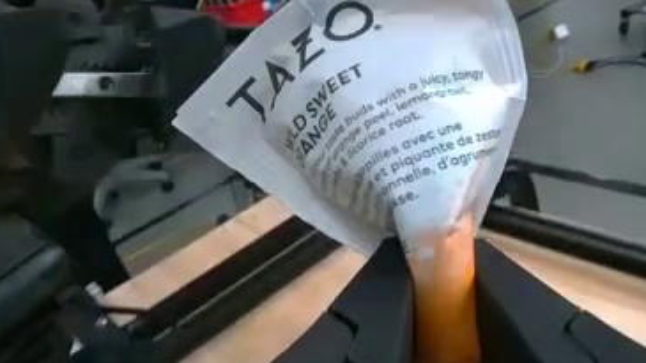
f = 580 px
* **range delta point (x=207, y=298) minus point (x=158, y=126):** 34.9 centimetres
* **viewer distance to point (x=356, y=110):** 9.8 centimetres
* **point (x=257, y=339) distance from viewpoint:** 51.4 centimetres
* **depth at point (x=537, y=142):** 248.4 centimetres
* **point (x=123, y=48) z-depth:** 22.9 centimetres
